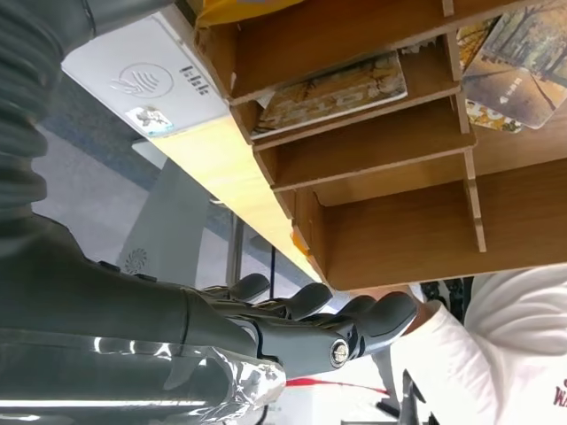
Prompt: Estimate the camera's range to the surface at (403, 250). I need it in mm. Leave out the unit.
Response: 229

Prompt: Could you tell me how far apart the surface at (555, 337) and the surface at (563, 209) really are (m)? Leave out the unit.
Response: 0.621

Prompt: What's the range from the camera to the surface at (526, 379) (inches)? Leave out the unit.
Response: 26.0

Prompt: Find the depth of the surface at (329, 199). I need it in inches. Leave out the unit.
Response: 10.3

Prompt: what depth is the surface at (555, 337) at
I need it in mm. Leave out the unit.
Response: 663

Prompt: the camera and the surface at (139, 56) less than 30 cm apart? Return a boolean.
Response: true

